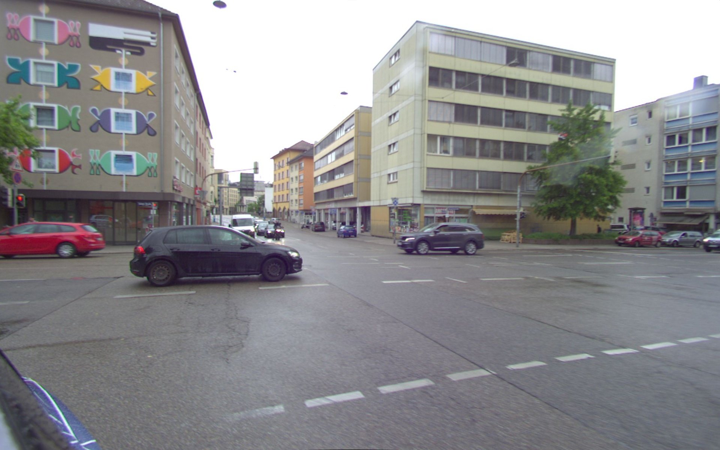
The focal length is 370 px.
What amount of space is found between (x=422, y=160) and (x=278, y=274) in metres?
26.4

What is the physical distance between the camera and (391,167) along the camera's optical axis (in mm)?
38747

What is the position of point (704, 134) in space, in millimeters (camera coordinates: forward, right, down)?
(37304, 34870, -8674)

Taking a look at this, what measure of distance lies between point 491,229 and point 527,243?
4774 mm

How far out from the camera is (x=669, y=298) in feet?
28.4

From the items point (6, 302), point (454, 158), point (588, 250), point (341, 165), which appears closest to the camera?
point (6, 302)

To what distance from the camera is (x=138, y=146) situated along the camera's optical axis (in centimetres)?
2640

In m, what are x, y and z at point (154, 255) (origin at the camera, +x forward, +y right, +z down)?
(8.65, -4.62, 0.72)

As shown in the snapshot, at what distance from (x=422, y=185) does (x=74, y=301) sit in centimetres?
2926

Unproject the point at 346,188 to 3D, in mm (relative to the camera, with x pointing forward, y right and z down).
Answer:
(52991, -1171, -4884)

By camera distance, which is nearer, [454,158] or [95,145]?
[95,145]

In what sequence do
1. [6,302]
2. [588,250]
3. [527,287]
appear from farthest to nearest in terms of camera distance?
[588,250], [527,287], [6,302]

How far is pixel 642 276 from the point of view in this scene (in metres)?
13.6

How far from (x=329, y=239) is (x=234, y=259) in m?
43.2

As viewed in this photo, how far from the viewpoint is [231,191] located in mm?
60022

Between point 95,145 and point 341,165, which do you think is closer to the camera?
point 95,145

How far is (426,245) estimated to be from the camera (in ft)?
63.3

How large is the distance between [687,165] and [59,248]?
5256 cm

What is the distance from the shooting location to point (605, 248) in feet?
110

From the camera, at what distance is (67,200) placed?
931 inches

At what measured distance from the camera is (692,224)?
124 ft

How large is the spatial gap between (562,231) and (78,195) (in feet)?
139

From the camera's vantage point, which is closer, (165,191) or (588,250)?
(165,191)
